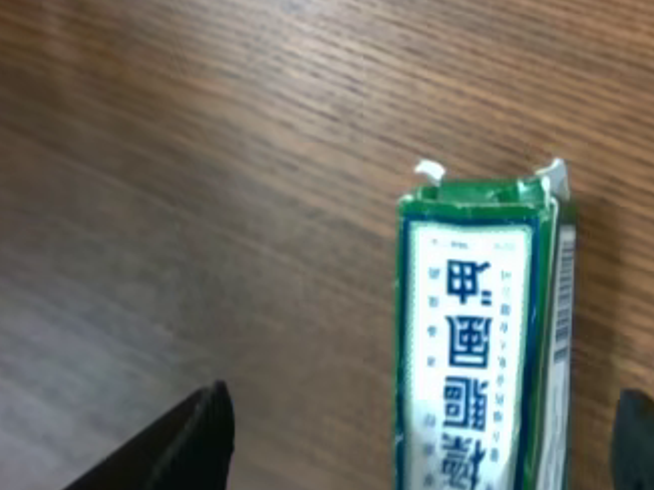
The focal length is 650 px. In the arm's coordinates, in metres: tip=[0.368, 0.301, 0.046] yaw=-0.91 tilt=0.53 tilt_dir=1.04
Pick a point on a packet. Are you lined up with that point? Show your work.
Packet: pixel (488, 229)
Going straight down, the gripper lands at: (442, 390)
Gap right in the image: about 0.008 m
Gap up in the image: about 0.028 m
Image right, in the arm's axes = (cos(yaw), sin(yaw)) = (cos(-0.91), sin(-0.91)) = (0.614, -0.790)
Image up, in the arm's axes = (-sin(yaw), cos(yaw)) = (0.790, 0.614)
Move = gap right * image right + gap up * image up = 0.008 * (0.614, -0.790) + 0.028 * (0.790, 0.614) = (0.027, 0.011) m
Target = tip + move = (0.368, 0.301) + (0.027, 0.011) = (0.395, 0.312) m
Length of the move = sqrt(0.027^2 + 0.011^2) = 0.029 m
Lined up (within 0.02 m)? 0.029 >= 0.02, so no
